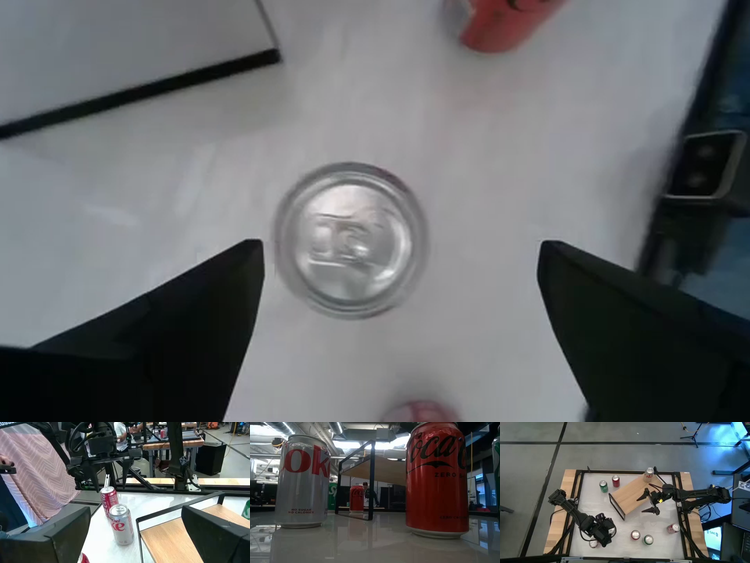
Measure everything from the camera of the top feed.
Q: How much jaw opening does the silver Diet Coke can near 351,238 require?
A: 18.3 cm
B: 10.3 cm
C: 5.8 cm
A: C
